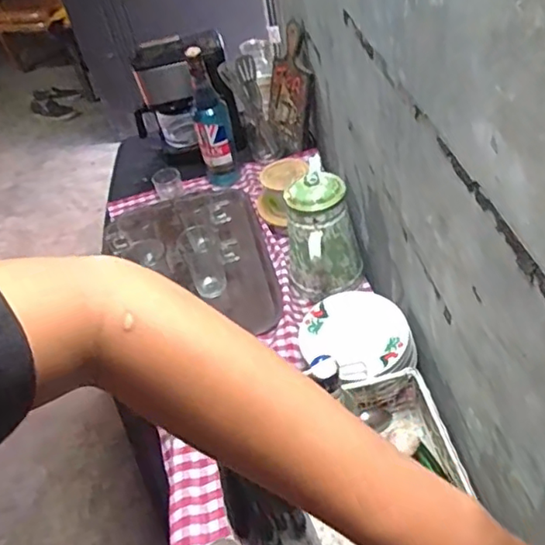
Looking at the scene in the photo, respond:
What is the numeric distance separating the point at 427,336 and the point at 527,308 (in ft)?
1.019

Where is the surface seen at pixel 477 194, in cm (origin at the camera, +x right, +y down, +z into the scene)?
(17.6, -6.7, 47.1)

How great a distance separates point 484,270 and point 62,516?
1.487m

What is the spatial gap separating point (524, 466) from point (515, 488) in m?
0.044

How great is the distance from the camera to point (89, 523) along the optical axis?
5.232ft

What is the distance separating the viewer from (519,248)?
422 mm

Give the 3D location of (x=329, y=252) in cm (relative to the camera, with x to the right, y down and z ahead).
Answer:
(9.5, -3.4, 91.2)

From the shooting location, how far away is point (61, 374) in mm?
293

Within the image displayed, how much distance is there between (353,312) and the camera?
0.827 metres

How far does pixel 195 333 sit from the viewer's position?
0.316 metres

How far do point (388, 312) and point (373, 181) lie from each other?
0.676ft

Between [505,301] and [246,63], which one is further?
[246,63]

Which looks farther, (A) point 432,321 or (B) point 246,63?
(B) point 246,63

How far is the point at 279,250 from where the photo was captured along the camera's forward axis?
109.9cm

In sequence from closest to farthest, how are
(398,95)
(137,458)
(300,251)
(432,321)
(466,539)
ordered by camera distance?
(466,539), (398,95), (432,321), (300,251), (137,458)

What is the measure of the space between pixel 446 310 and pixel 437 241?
0.083 m

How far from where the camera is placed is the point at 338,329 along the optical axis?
818 millimetres

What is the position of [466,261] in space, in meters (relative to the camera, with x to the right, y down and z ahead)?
(0.188, -0.011, 0.537)

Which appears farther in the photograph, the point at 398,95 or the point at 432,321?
the point at 432,321

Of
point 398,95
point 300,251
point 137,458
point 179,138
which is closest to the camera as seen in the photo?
point 398,95

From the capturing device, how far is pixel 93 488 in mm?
1651

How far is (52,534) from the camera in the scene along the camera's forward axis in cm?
158.7

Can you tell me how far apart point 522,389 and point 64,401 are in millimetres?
1535
